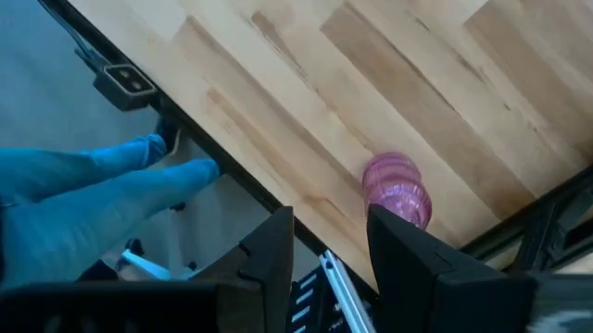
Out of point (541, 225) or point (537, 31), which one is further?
point (541, 225)

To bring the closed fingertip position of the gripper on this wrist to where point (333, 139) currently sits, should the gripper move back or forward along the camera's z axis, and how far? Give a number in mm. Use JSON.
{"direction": "forward", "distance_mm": 248}

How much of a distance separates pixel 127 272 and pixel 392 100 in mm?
1761

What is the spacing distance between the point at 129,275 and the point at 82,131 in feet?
2.561

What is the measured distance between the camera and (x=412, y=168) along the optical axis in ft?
1.065

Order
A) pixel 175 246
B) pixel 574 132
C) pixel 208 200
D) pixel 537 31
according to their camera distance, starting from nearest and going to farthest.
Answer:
pixel 537 31
pixel 574 132
pixel 208 200
pixel 175 246

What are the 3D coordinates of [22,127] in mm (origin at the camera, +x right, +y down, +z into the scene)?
(-1390, -198, 1482)

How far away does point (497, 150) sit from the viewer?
1.076 ft

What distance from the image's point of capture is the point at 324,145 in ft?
1.185

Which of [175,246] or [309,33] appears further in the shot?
[175,246]

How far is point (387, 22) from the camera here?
12.07 inches

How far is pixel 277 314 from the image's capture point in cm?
7.1

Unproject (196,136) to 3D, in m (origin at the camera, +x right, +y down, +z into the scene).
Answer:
(-0.136, -0.040, 0.388)

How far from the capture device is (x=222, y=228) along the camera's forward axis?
1446 mm

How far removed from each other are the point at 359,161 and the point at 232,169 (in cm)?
16.3

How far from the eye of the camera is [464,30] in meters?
0.297

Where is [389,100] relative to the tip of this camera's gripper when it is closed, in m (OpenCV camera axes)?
(0.086, -0.092, 0.222)

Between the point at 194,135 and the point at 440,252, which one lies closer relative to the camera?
the point at 440,252

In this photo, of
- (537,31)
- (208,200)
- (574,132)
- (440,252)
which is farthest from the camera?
(208,200)

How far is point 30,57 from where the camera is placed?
1.346 metres

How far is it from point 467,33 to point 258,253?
1.068ft

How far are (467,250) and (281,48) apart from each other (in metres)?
0.325

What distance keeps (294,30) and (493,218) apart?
0.316 metres

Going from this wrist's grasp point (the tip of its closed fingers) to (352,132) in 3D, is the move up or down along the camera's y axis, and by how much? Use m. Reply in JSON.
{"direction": "up", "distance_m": 0.058}

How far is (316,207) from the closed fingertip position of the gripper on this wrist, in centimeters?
28.3

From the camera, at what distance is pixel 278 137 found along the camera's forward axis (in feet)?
1.209

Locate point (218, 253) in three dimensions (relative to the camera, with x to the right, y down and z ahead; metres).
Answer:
(-0.419, 0.434, 1.500)
